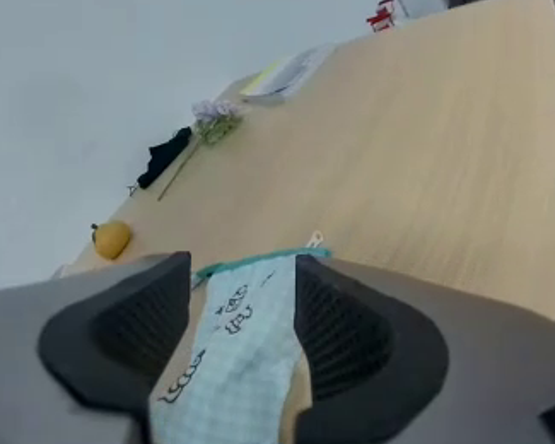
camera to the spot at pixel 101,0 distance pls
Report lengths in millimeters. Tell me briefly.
Estimated at 538 mm.
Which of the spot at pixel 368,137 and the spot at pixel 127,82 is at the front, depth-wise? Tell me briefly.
The spot at pixel 368,137, I think.
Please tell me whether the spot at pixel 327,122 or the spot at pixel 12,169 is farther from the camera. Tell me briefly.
The spot at pixel 12,169 is the farther one.
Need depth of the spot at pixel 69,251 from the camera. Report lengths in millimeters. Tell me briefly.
Estimated at 788 mm.
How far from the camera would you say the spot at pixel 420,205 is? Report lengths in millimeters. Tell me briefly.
Depth: 208 mm.
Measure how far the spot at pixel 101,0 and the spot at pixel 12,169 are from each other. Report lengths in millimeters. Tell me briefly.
Close to 674 mm.
